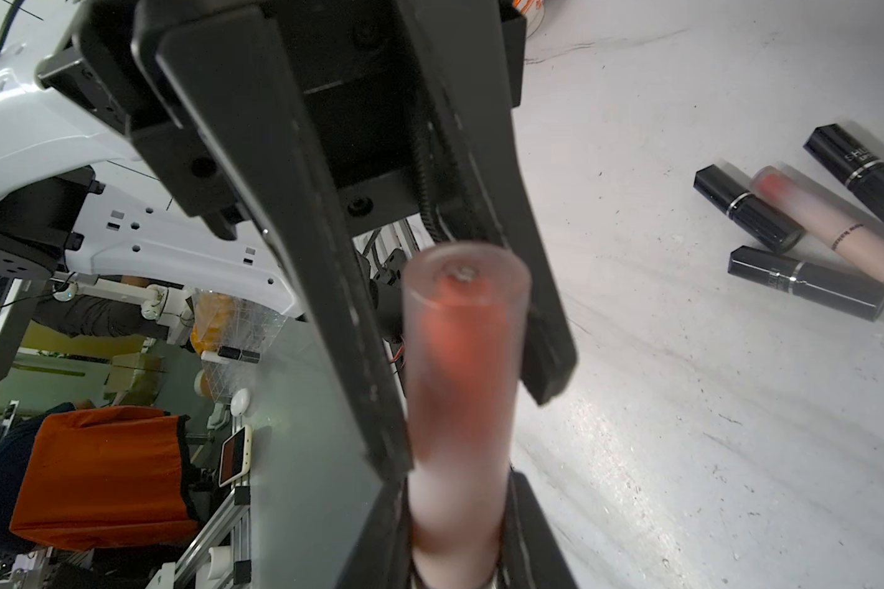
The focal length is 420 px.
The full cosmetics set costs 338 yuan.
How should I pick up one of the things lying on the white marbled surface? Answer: Grip it gently around the middle and keep it steady so it doesn't roll or drop.
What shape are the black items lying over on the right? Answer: They are long and narrow, like short sticks with angular ends.
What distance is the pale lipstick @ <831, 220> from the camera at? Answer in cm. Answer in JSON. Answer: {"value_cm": 25.0}
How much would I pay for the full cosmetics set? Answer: 338 yuan
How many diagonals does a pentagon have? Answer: A pentagon has five diagonals.
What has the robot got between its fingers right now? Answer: It has a pale pinkish tube with a frosted, reddish end.
